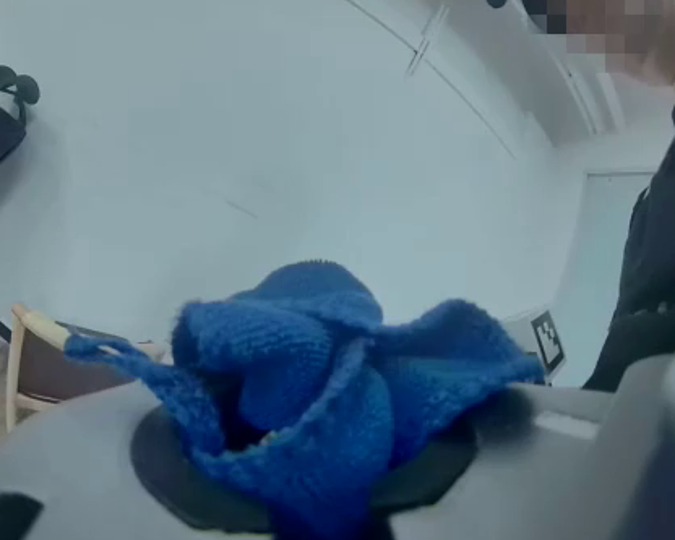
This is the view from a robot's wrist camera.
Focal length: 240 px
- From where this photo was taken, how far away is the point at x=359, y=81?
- It's roughly 34.5 in from the lens.
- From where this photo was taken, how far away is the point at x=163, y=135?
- It's roughly 25.2 in from the lens.
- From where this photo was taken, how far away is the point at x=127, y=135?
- It's roughly 22.9 in from the lens.
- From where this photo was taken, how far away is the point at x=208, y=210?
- It's roughly 30.4 in from the lens.
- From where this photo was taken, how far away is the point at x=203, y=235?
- It's roughly 30.9 in from the lens.
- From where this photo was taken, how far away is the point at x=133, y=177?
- It's roughly 24.9 in from the lens.
